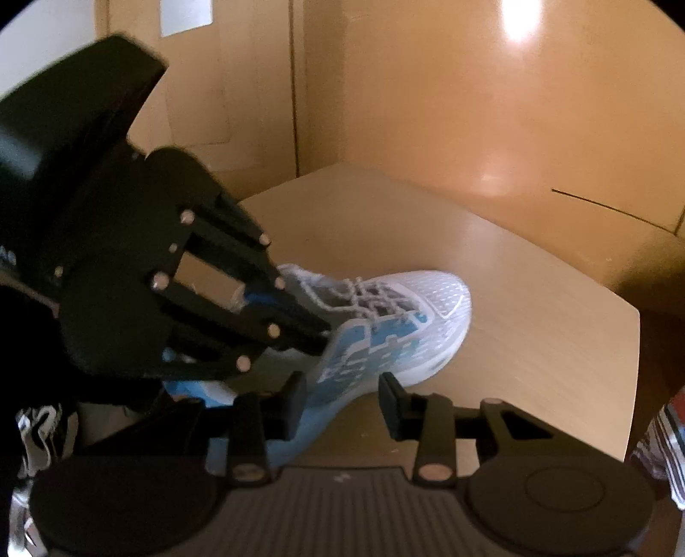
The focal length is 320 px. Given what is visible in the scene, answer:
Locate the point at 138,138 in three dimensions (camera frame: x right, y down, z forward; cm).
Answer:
(-84.2, -66.3, 100.5)

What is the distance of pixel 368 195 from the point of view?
53.2 centimetres

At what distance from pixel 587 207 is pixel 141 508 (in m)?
0.69

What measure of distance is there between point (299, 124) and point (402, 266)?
2.621 feet

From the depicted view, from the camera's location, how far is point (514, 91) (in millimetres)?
372

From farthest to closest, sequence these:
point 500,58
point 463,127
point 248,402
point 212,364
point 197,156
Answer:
point 197,156 → point 463,127 → point 500,58 → point 212,364 → point 248,402

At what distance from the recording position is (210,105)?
909mm

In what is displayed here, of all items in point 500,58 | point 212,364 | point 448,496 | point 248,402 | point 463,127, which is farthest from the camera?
point 463,127

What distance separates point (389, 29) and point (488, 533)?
602 millimetres

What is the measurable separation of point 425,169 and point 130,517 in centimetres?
60.0

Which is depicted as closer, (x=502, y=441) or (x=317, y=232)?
(x=502, y=441)

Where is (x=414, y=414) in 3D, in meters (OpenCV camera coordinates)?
(0.024, 0.038, 0.098)

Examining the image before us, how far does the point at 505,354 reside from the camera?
295mm

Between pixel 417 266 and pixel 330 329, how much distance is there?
0.722ft

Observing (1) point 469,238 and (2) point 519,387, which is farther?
(1) point 469,238

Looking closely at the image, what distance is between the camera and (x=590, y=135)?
0.37m

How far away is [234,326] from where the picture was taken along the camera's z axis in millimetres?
149

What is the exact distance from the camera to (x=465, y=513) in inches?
1.61

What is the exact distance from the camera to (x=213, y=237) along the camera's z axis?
0.15 metres

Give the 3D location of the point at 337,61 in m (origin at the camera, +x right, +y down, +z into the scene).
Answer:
(-0.008, -0.448, 0.484)

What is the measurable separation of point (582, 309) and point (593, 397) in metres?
0.14

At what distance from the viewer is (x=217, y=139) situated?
1007 millimetres

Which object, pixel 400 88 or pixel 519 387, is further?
pixel 400 88
